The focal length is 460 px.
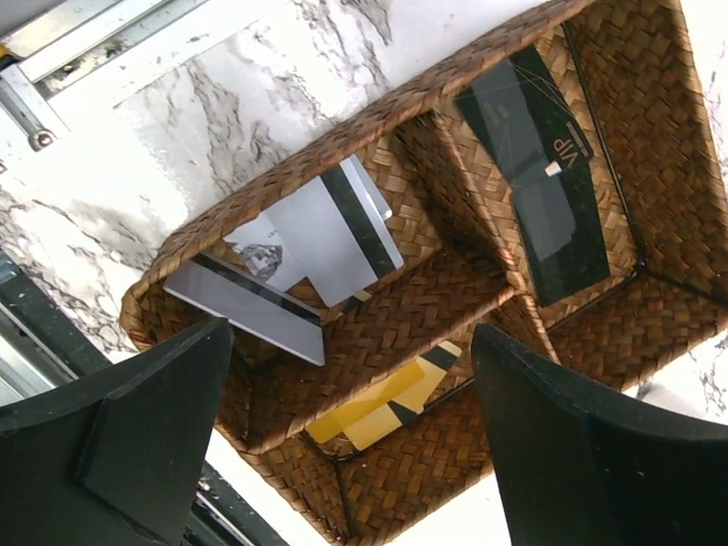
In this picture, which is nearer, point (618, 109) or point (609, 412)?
point (609, 412)

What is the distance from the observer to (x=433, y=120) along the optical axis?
181 millimetres

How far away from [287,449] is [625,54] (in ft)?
0.881

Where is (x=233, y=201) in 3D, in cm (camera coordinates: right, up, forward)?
(-6.2, 3.4, 21.9)

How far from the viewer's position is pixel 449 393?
314mm

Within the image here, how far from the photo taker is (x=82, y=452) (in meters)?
0.073

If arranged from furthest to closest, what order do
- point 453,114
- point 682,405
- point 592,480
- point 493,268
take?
point 682,405 > point 453,114 > point 493,268 > point 592,480

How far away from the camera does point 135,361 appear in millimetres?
103

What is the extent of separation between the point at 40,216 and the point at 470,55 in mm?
225

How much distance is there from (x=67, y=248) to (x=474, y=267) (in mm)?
216

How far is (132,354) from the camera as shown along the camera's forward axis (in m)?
0.268

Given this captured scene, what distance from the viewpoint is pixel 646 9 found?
195mm

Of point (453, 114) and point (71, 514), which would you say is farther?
point (453, 114)

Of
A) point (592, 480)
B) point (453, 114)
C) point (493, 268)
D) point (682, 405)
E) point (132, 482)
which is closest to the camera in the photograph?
point (592, 480)

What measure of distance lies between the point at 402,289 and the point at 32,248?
0.650 ft

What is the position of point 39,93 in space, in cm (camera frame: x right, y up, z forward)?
(-16.3, 9.0, 22.9)

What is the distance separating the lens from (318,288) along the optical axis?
272 millimetres

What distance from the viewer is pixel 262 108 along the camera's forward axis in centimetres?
23.7

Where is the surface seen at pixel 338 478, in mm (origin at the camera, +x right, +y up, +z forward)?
(-16, -134, 298)

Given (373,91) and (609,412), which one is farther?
(373,91)

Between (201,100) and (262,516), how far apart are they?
278mm

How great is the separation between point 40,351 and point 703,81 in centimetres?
43.0

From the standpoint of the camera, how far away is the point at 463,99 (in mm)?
253
